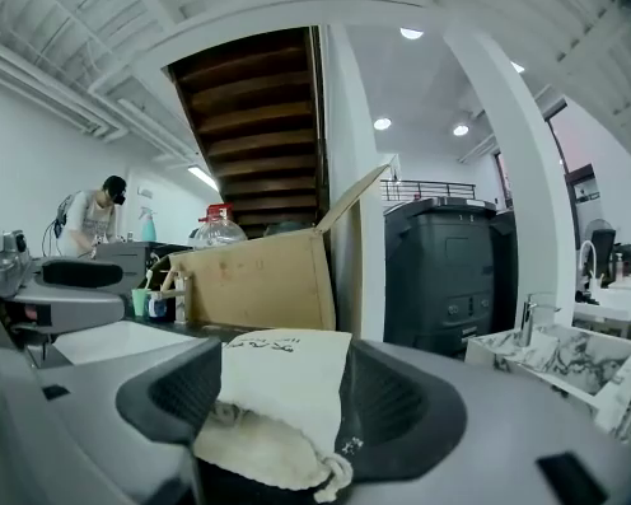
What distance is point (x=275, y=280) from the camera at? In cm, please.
Depth: 53.2 cm.
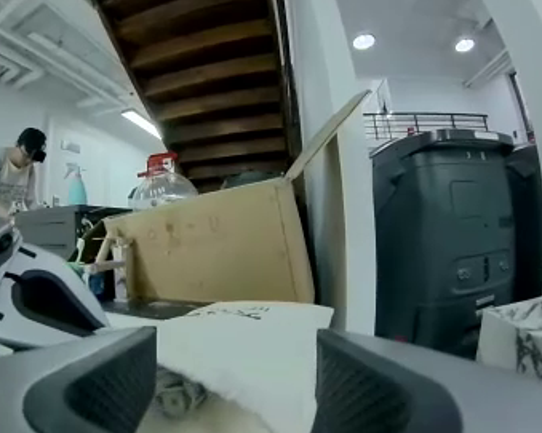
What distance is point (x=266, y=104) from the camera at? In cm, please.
Depth: 205.6 cm.
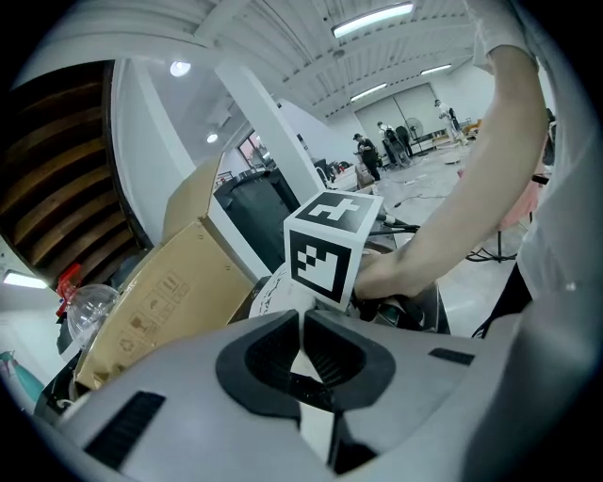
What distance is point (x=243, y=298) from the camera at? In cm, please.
Depth: 43.3 cm.
